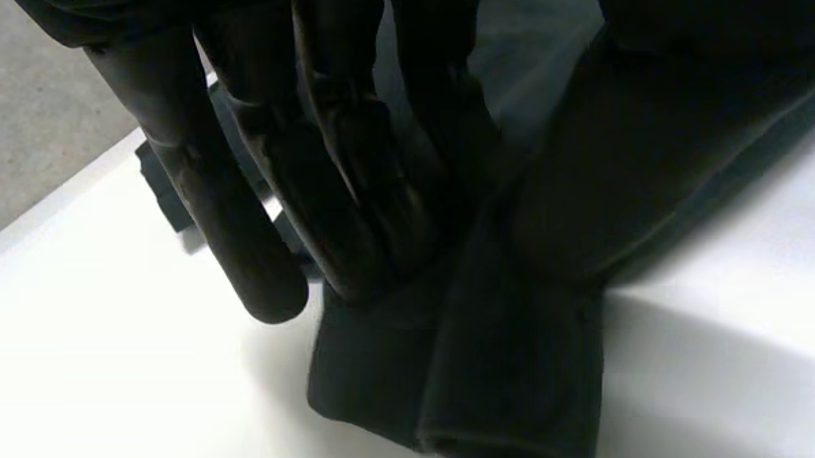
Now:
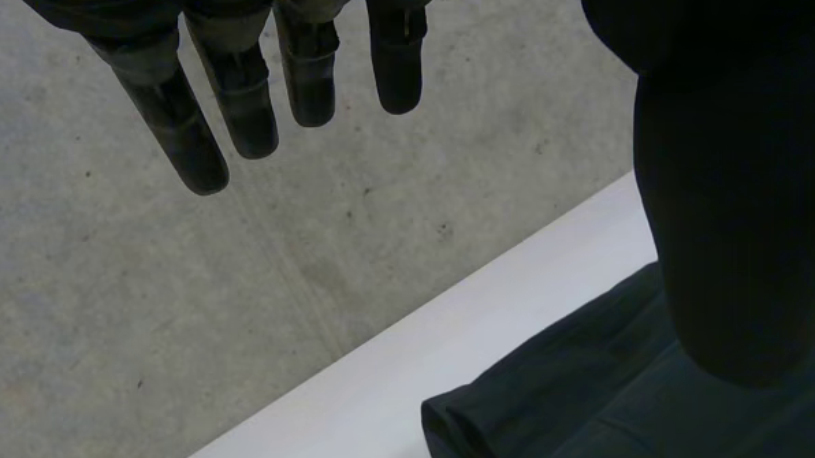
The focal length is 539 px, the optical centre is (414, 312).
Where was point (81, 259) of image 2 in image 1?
out of view
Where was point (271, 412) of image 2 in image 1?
[85, 171]
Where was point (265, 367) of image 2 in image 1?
[69, 128]
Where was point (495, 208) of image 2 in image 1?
out of view
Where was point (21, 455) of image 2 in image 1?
out of view
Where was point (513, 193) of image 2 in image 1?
out of view
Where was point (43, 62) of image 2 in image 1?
out of view
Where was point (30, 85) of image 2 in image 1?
out of view
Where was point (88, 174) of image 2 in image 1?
out of view
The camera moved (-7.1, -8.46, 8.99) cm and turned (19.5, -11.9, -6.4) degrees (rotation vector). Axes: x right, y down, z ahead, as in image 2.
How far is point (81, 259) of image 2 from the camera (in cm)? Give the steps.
In image 1: out of view, so can't triangulate
Estimated depth ≈ 55.9 cm
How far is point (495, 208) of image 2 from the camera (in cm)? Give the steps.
In image 1: out of view, so can't triangulate
Estimated depth ≈ 77.1 cm
